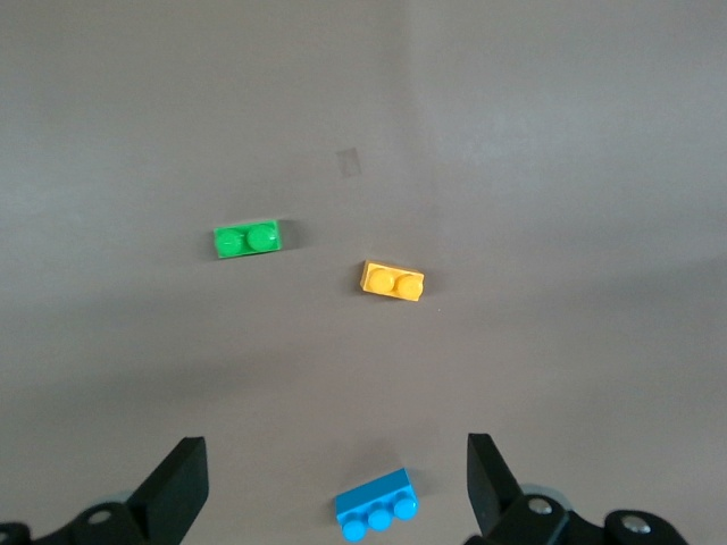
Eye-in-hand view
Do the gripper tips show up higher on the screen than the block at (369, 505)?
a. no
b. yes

b.

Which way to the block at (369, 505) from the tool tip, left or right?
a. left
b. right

b.

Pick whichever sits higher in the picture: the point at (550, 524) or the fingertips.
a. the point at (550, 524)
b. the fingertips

b.

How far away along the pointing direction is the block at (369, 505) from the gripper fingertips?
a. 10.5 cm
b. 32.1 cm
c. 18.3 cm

b.

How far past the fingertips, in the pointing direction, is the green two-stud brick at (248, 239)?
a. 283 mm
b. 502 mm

a.

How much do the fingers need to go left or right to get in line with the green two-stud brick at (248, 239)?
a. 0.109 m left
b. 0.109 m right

a.

